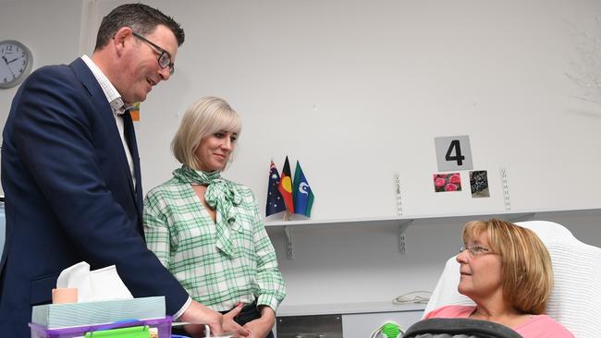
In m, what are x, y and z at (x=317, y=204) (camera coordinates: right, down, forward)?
(0.10, 0.22, 2.92)

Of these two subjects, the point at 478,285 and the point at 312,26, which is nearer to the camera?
the point at 478,285

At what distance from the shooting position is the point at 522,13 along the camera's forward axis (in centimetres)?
314

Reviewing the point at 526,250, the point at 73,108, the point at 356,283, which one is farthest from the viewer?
the point at 356,283

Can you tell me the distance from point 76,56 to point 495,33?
2.70m

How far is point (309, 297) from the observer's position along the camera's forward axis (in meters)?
2.84

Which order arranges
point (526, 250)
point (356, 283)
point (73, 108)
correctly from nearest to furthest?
point (73, 108) < point (526, 250) < point (356, 283)

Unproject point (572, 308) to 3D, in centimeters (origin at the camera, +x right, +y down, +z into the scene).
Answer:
(80, 41, 141)

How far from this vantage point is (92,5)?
3.30 metres

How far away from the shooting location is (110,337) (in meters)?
0.64

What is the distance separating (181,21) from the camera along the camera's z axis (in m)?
3.19

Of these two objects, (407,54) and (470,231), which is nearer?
(470,231)

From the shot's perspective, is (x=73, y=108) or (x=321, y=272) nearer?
(x=73, y=108)

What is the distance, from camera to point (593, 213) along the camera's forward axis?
274 centimetres

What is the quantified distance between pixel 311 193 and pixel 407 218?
24.2 inches

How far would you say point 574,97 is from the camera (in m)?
3.02

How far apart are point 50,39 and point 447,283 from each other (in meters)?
2.88

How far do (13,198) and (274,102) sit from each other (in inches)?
83.8

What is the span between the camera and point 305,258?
2.88 meters

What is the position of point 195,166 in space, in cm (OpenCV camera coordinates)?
(-36, -1, 167)

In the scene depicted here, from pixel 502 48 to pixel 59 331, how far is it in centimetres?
310

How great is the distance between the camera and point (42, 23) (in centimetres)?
318

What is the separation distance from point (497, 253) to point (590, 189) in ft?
6.02
